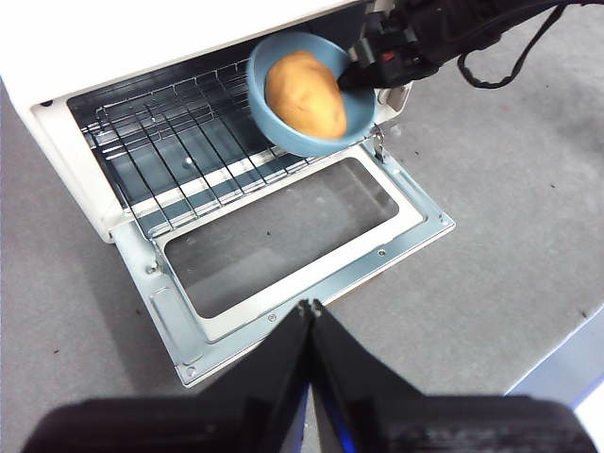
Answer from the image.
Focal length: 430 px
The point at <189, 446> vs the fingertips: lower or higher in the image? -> The point at <189, 446> is lower in the image.
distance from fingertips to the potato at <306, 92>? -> The gap is 307 millimetres.
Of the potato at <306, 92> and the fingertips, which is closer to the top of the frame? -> The potato at <306, 92> is nearer the top of the frame than the fingertips.
